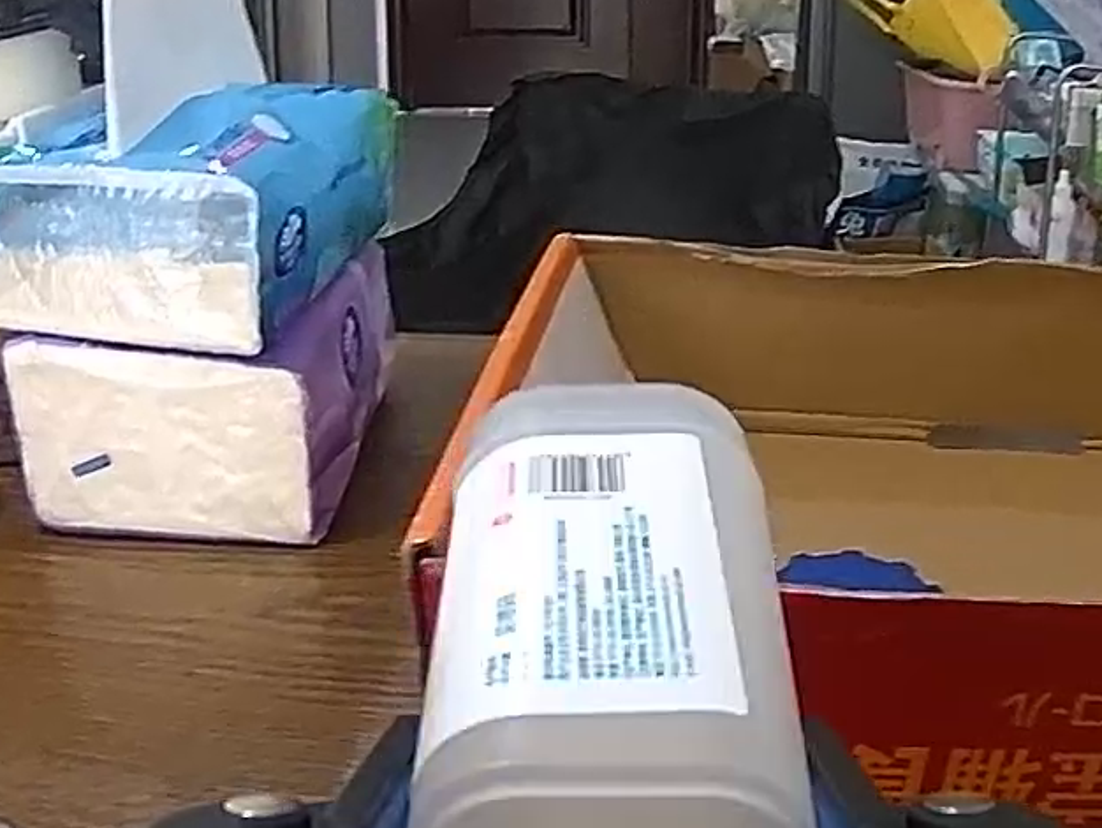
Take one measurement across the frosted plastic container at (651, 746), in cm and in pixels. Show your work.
True span: about 3.6 cm
Edges: (419, 746), (803, 746)
Span in the image = 803 - 419 = 384 px
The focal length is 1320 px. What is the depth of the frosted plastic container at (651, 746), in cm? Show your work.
Depth = focal length * true span / span in the image = 1320 * 3.6 / 384 = 12.4 cm
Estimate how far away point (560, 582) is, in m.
0.138
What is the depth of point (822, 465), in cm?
46.0
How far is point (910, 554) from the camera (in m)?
0.408
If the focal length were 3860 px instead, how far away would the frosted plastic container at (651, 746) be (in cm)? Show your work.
Depth = focal length * true span / span in the image = 3860 * 3.6 / 384 = 36.2 cm
